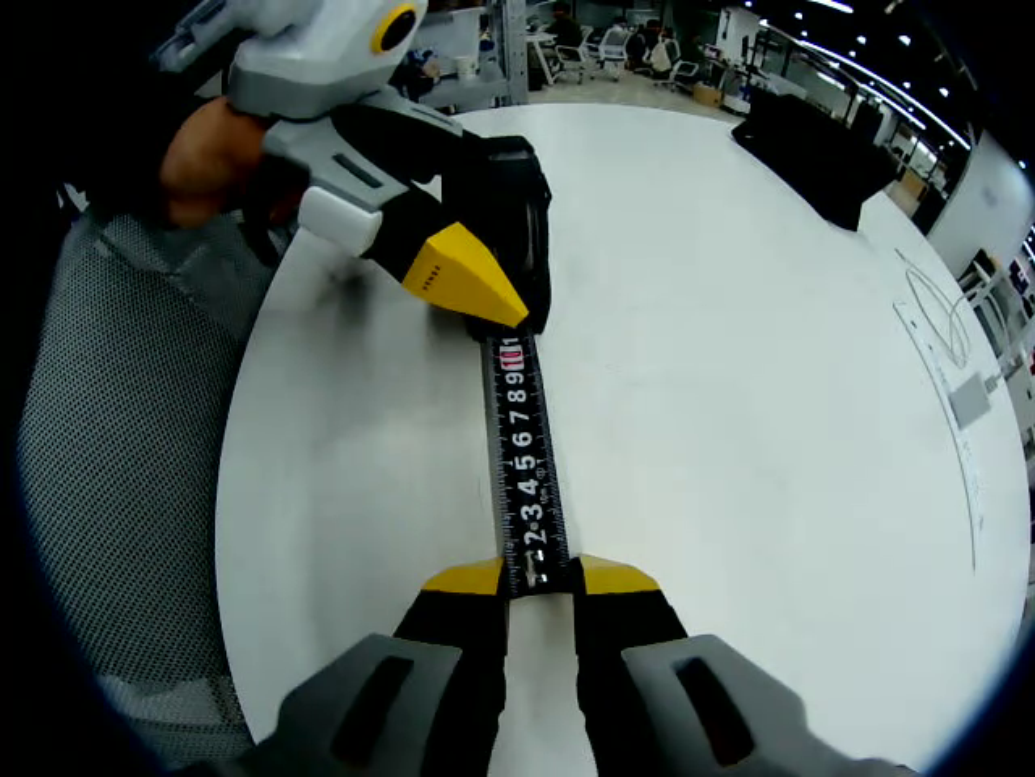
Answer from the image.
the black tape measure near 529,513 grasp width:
24 millimetres.
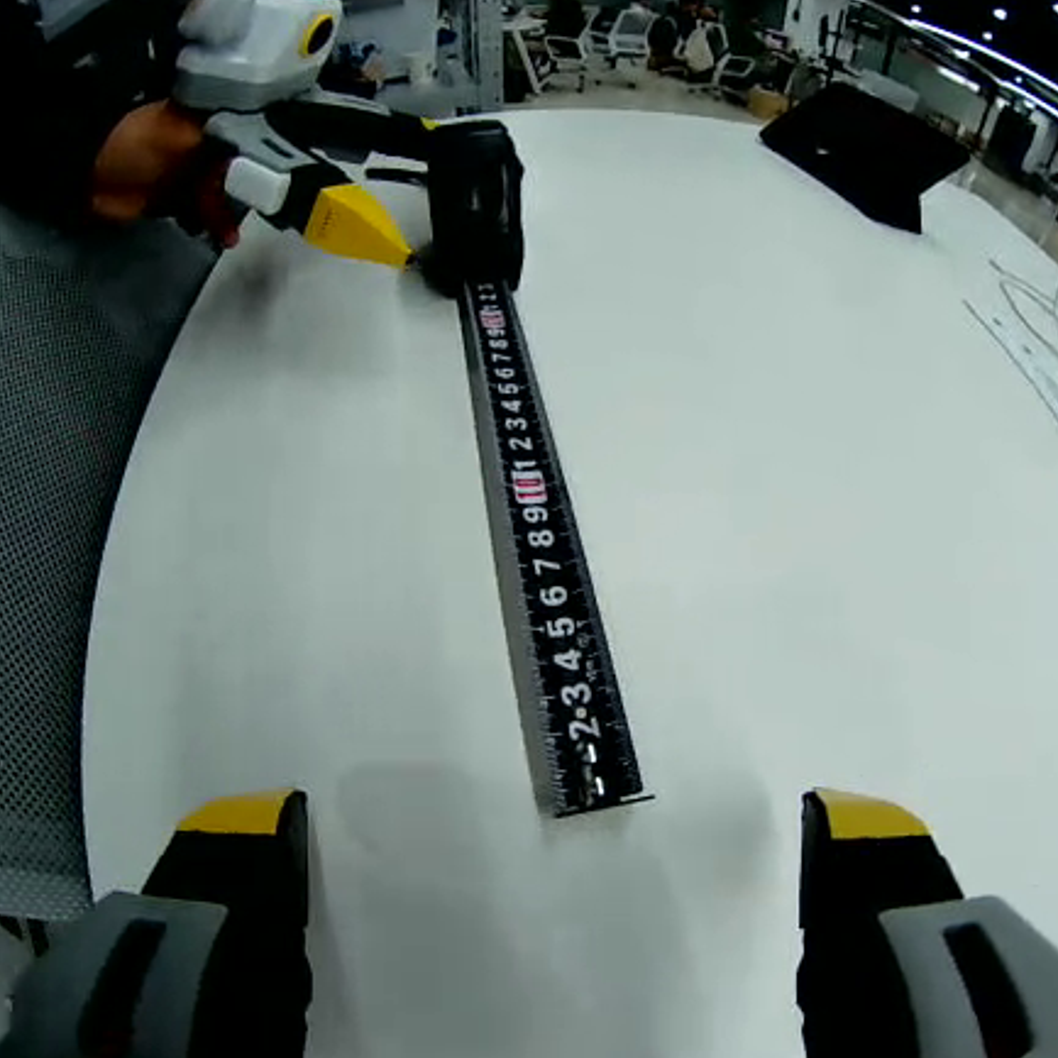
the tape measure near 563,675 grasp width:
27 millimetres.
